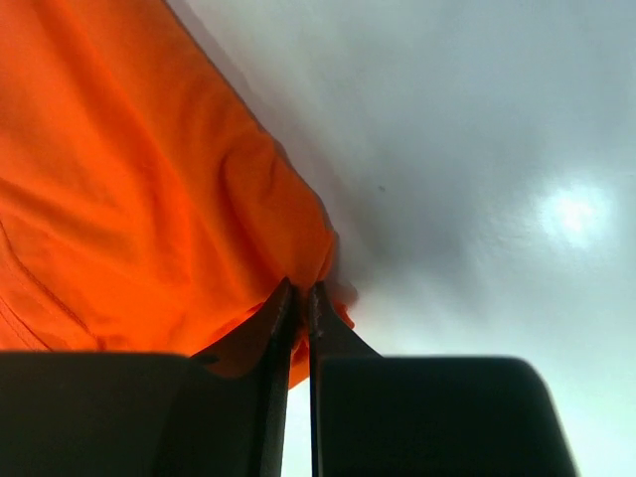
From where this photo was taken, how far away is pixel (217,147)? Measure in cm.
Around 13.0cm
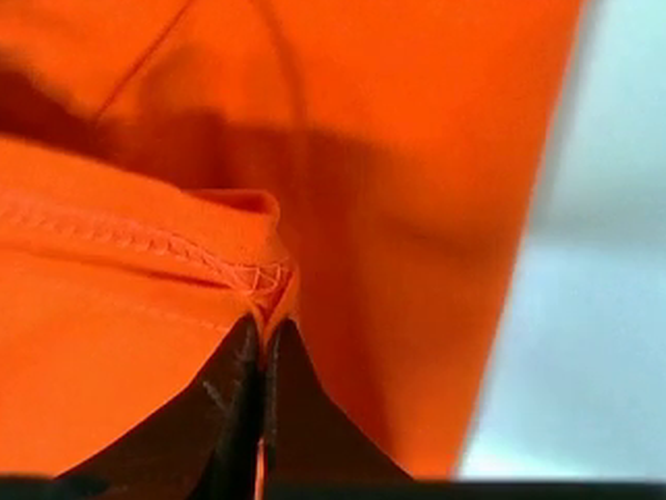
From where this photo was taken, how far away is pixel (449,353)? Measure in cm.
Around 17.3cm
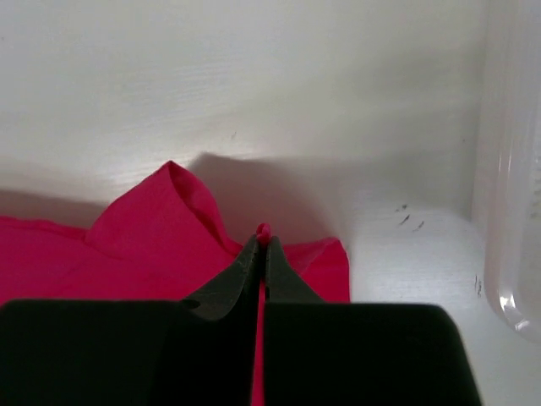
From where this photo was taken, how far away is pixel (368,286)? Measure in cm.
Around 30.1cm
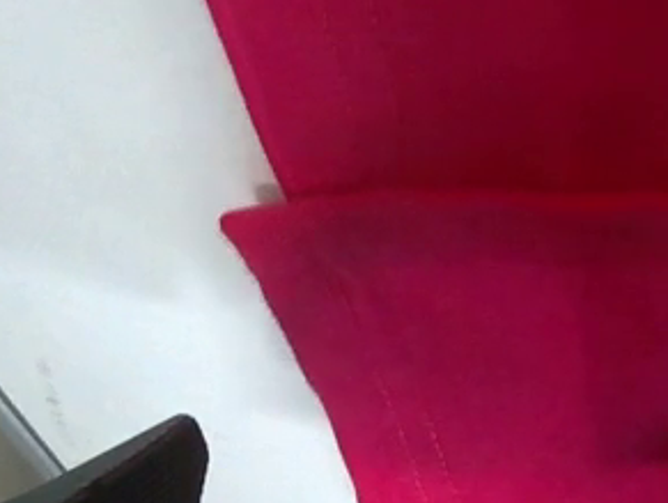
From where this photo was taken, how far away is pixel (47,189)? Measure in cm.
Around 17.3cm
